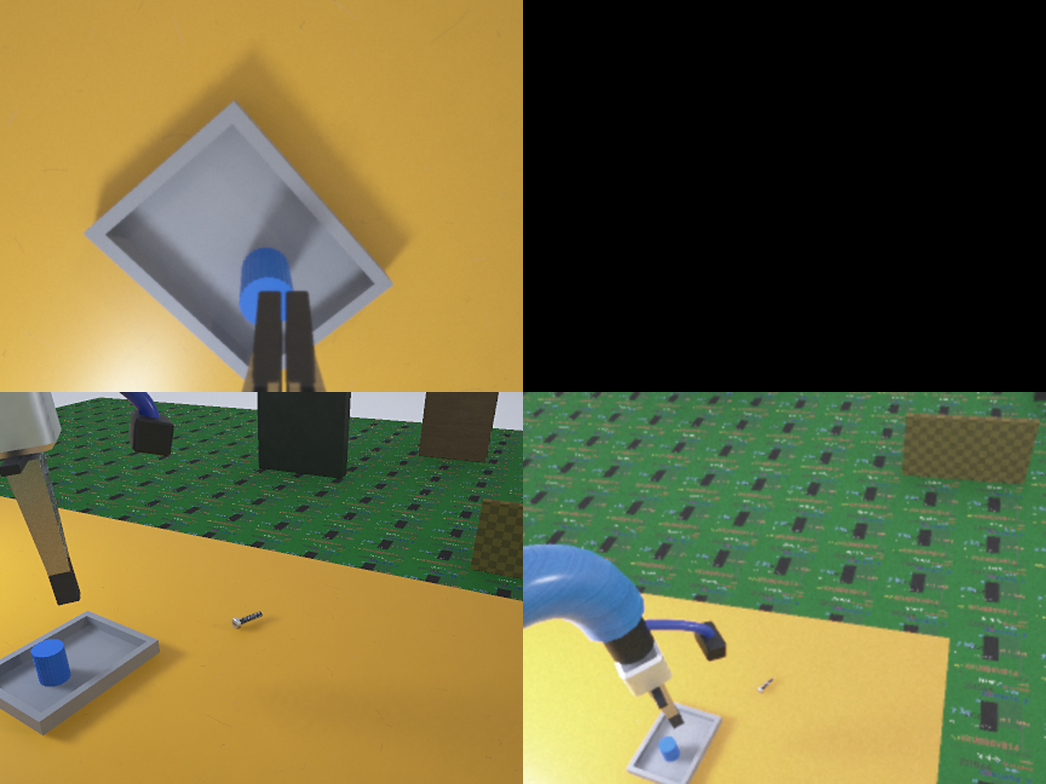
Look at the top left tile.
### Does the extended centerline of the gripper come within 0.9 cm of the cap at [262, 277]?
no

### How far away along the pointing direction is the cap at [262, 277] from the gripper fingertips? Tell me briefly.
4.5 cm.

